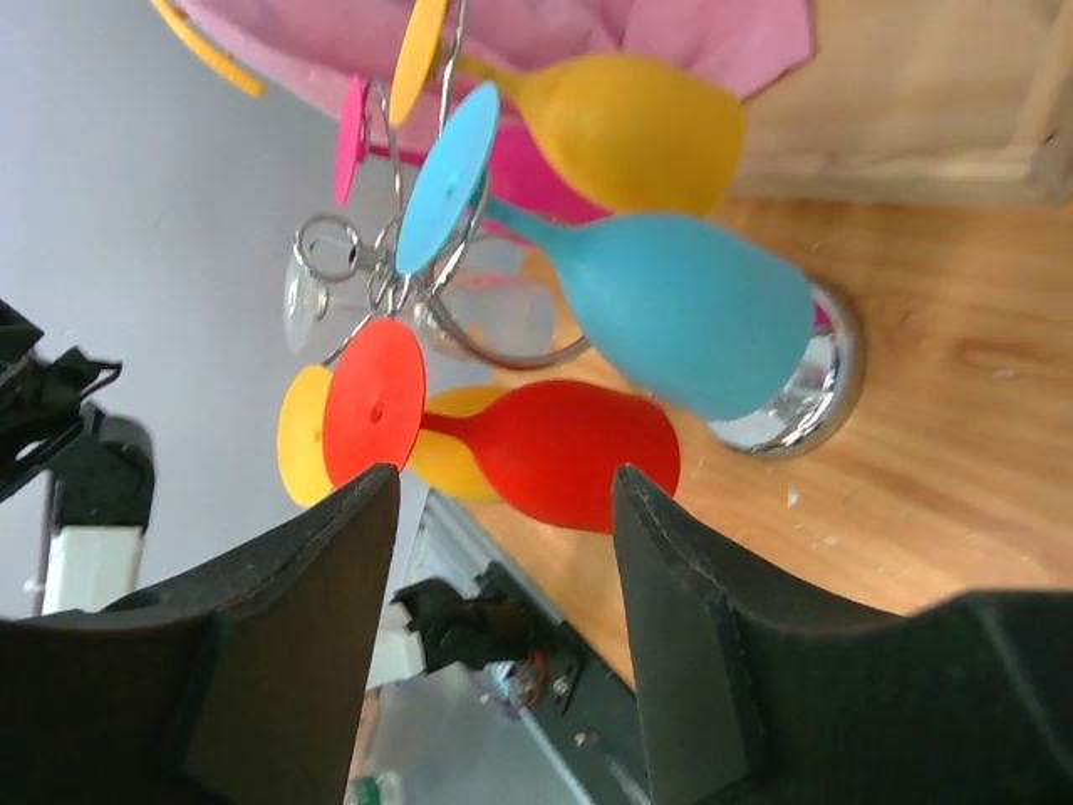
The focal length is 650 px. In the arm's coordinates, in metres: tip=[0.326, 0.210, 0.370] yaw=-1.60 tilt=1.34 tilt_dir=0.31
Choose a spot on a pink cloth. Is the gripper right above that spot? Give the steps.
Pink cloth: pixel (307, 46)
Going straight down, the gripper lands at: (1056, 547)
Gap right in the picture ≈ -0.268 m
Gap up in the picture ≈ 0.351 m
Picture right, in the arm's axes = (cos(yaw), sin(yaw)) = (cos(-1.60), sin(-1.60)) = (-0.029, -1.000)
Picture up, in the arm's axes = (-sin(yaw), cos(yaw)) = (1.000, -0.029)
Move = gap right × picture right + gap up × picture up = -0.268 × (-0.029, -1.000) + 0.351 × (1.000, -0.029) = (0.359, 0.258) m
New position = tip + move = (0.326, 0.210) + (0.359, 0.258) = (0.685, 0.468) m
Length of the move = √(0.359² + 0.258²) = 0.442 m
Lined up (within 0.02 m)? 0.442 ≥ 0.02, so no
